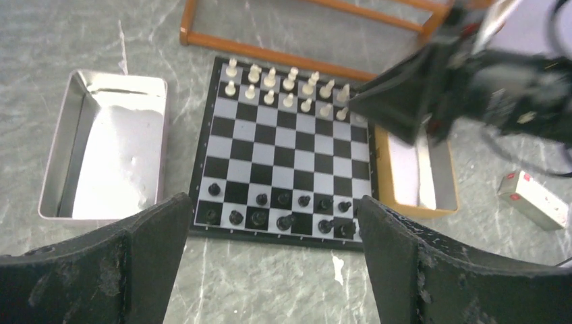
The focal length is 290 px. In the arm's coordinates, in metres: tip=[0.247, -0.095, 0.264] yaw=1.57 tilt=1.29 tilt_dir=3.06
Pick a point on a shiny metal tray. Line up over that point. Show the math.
Shiny metal tray: at (104, 170)
Spot straight below the gripper: (226, 250)
Gap right in the picture ~ -0.167 m
Gap up in the picture ~ 0.092 m
Picture right, in the arm's axes = (cos(yaw), sin(yaw)) = (cos(1.57), sin(1.57)) = (0.001, 1.000)
Picture up, in the arm's axes = (-sin(yaw), cos(yaw)) = (-1.000, 0.001)
Move = gap right * picture right + gap up * picture up = -0.167 * (0.001, 1.000) + 0.092 * (-1.000, 0.001) = (-0.092, -0.167) m
Goal = tip + move = (0.247, -0.095) + (-0.092, -0.167) = (0.155, -0.262) m
Length of the move = sqrt((-0.092)**2 + (-0.167)**2) = 0.191 m
Lined up before the move (within 0.02 m)? 0.191 >= 0.02, so no
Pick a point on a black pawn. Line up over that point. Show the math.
Black pawn: at (235, 217)
Spot straight below the gripper: (226, 250)
Gap right in the picture ~ 0.004 m
Gap up in the picture ~ 0.037 m
Picture right, in the arm's axes = (cos(yaw), sin(yaw)) = (cos(1.57), sin(1.57)) = (0.001, 1.000)
Picture up, in the arm's axes = (-sin(yaw), cos(yaw)) = (-1.000, 0.001)
Move = gap right * picture right + gap up * picture up = 0.004 * (0.001, 1.000) + 0.037 * (-1.000, 0.001) = (-0.037, 0.004) m
Goal = tip + move = (0.247, -0.095) + (-0.037, 0.004) = (0.210, -0.091) m
Length of the move = sqrt((-0.037)**2 + 0.004**2) = 0.037 m
Lined up before the move (within 0.02 m)? 0.037 >= 0.02, so no
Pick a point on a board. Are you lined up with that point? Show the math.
Board: at (284, 153)
Spot straight below the gripper: (226, 250)
Gap right in the picture ~ 0.072 m
Gap up in the picture ~ 0.141 m
Picture right, in the arm's axes = (cos(yaw), sin(yaw)) = (cos(1.57), sin(1.57)) = (0.001, 1.000)
Picture up, in the arm's axes = (-sin(yaw), cos(yaw)) = (-1.000, 0.001)
Move = gap right * picture right + gap up * picture up = 0.072 * (0.001, 1.000) + 0.141 * (-1.000, 0.001) = (-0.141, 0.072) m
Goal = tip + move = (0.247, -0.095) + (-0.141, 0.072) = (0.106, -0.023) m
Length of the move = sqrt((-0.141)**2 + 0.072**2) = 0.158 m
Lined up (within 0.02 m)? 0.158 >= 0.02, so no
